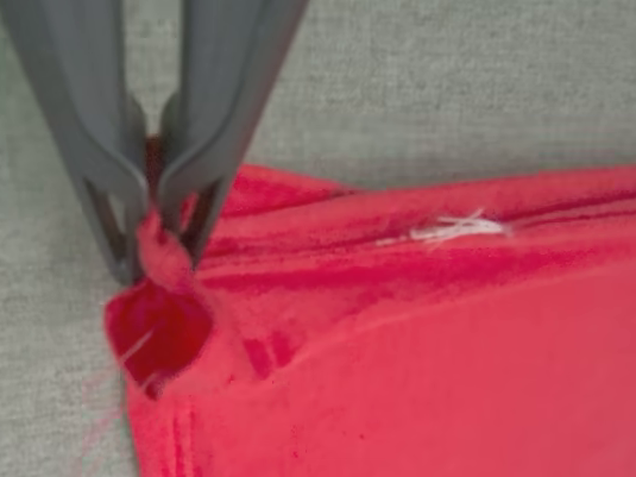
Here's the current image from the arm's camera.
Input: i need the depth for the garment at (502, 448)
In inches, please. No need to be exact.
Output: The garment at (502, 448) lies at roughly 8 in from the camera.
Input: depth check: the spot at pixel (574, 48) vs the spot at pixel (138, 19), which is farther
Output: Between the spot at pixel (574, 48) and the spot at pixel (138, 19), the greater distance from the camera belongs to the spot at pixel (574, 48).
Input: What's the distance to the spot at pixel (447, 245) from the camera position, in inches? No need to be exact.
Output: The camera sees the spot at pixel (447, 245) at a depth of 6 in.
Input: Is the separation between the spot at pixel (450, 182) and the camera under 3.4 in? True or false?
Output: False
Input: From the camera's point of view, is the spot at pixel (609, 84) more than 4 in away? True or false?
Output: True
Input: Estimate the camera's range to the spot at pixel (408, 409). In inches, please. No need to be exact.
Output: The estimated depth of the spot at pixel (408, 409) from the camera is 7 in.
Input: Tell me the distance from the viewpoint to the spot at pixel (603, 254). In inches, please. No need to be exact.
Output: The spot at pixel (603, 254) has a depth from the camera of 7 in.
